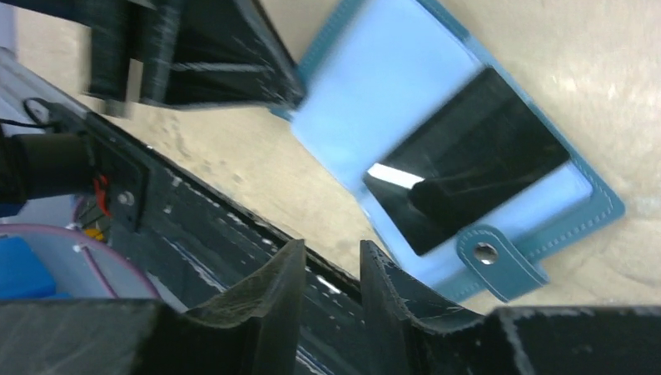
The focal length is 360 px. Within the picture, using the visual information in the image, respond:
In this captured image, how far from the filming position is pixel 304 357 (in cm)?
25.3

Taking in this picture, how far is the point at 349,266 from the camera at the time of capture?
0.23 meters

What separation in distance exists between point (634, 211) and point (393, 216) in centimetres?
10.4

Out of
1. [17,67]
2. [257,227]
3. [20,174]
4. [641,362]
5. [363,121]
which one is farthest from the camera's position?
[17,67]

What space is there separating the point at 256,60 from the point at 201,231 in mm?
180

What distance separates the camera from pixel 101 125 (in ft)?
1.24

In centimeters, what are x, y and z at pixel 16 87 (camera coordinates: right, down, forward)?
(-42.3, -13.4, 48.7)

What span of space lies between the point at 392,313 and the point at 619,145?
13.6 cm

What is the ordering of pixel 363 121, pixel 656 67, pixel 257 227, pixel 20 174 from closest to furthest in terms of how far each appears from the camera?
pixel 656 67
pixel 363 121
pixel 257 227
pixel 20 174

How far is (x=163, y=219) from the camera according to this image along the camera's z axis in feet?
1.10

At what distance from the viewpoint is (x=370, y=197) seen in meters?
0.20

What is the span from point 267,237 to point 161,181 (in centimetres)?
13.3

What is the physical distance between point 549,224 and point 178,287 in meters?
0.30

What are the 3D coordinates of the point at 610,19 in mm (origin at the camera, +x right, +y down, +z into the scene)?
(112, -67, 141)

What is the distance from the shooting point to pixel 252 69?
0.579 ft

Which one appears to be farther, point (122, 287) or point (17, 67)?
point (17, 67)

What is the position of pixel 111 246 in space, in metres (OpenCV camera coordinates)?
(-0.239, 0.064, 0.395)

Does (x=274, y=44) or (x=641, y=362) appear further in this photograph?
(x=274, y=44)

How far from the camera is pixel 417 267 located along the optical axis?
7.57 inches

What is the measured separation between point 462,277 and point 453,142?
6.8 centimetres

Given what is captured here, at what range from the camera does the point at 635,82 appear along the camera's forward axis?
14.0cm

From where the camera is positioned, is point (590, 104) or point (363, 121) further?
point (363, 121)

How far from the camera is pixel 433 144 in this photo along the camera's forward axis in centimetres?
17.5
